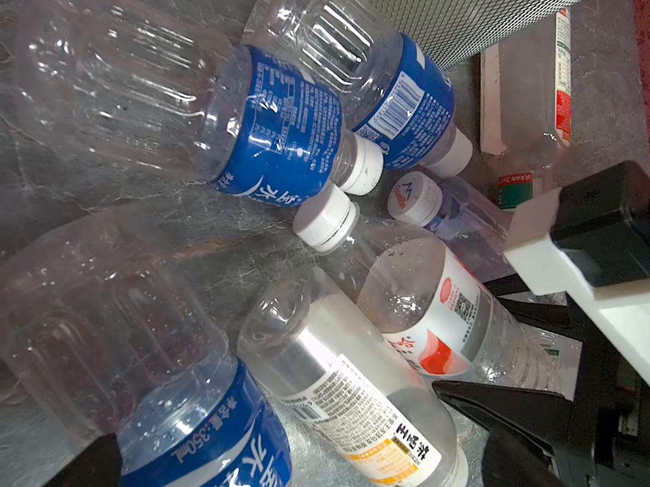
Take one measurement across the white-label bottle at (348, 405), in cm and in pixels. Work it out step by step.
Real span ≈ 5.6 cm
Edge pixels: (317, 435), (402, 357)
Apparent span = √((402 − 317)² + (435 − 357)²) = 115 px
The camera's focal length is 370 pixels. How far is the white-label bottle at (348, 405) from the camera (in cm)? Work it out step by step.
Depth = focal length × real span / apparent span = 370 × 5.6 / 115 = 18.0 cm
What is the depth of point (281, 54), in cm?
17.3
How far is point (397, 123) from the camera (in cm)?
20.5
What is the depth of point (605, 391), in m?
0.162
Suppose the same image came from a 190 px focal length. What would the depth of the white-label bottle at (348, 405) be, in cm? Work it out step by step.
Depth = focal length × real span / apparent span = 190 × 5.6 / 115 = 9.3 cm
